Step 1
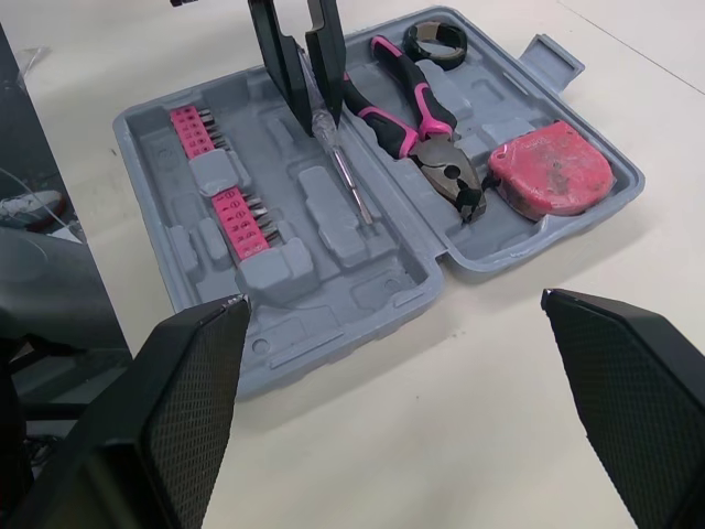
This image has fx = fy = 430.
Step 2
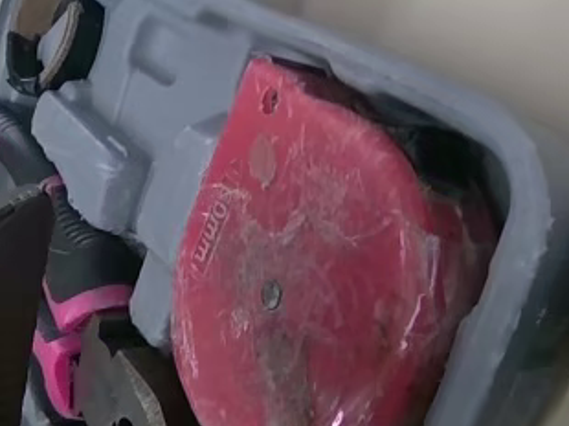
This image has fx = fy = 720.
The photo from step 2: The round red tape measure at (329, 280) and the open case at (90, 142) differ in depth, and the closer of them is the round red tape measure.
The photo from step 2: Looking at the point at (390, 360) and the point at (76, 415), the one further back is the point at (76, 415).
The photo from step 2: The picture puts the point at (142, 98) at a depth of 16.9 cm.
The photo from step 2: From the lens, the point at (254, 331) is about 11.4 cm away.
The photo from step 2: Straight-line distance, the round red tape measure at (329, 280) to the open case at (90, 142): 9.2 cm.
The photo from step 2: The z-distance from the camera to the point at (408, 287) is 9.0 cm.
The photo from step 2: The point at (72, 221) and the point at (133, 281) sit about 2.3 cm from each other.
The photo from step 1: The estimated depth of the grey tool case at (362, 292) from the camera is 21.3 cm.
